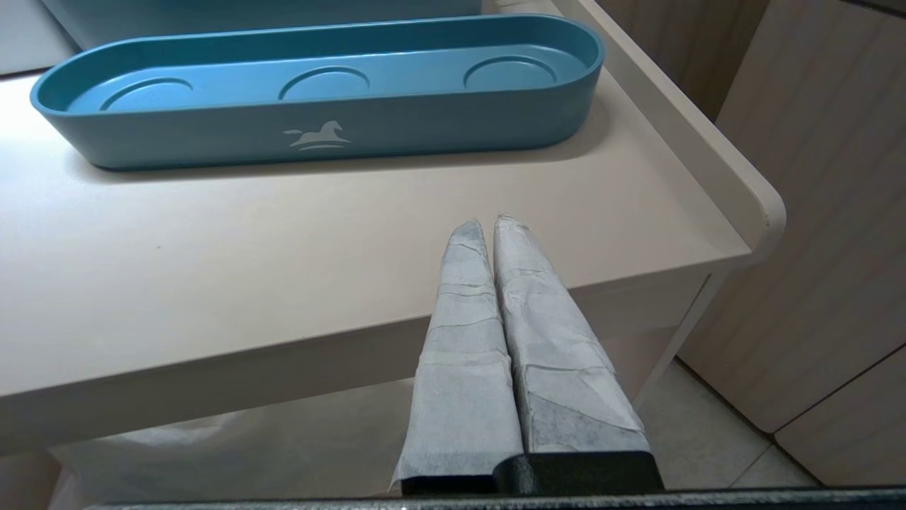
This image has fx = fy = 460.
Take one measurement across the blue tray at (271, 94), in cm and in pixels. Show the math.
Physical span ~ 36.2 cm
Endpoints: (35, 107), (597, 77)
Span in pixels = sqrt((597 - 35)**2 + (107 - 77)**2) = 563 px
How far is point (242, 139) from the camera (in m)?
0.301
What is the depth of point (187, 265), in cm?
26.3
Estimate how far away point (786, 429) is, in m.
0.844
